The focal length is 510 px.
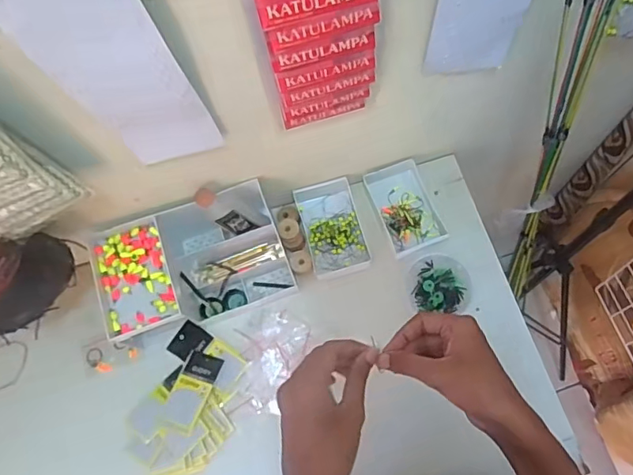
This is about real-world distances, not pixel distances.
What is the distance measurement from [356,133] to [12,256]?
409 millimetres

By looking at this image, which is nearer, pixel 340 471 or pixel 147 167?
pixel 340 471

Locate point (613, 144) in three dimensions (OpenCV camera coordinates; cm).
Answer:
(56.2, -17.7, 89.4)

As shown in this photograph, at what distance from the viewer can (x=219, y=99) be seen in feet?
1.80

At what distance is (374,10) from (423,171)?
38.1cm

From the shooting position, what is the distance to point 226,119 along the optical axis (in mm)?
584

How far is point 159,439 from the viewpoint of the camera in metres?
0.69

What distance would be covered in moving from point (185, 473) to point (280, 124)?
451 mm

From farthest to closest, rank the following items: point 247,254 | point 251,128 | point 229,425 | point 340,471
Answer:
point 247,254 > point 229,425 > point 251,128 > point 340,471

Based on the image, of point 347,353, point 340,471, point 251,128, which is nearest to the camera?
point 340,471

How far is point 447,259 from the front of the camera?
27.87 inches

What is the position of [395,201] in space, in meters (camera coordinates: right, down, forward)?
(0.126, -0.056, 0.782)

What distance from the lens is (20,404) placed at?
75.7cm

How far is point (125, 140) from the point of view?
1.825 ft

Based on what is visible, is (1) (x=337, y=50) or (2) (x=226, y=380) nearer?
(1) (x=337, y=50)

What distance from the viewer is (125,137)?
1.816ft

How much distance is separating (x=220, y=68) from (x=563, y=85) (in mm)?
373

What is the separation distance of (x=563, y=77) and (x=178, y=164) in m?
0.45

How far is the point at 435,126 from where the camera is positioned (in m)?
0.71

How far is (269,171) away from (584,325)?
97.6 cm

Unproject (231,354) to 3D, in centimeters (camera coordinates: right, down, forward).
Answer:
(-11.1, 16.0, 73.0)

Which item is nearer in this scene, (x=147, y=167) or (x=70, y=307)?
(x=147, y=167)

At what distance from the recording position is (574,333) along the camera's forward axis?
1304mm
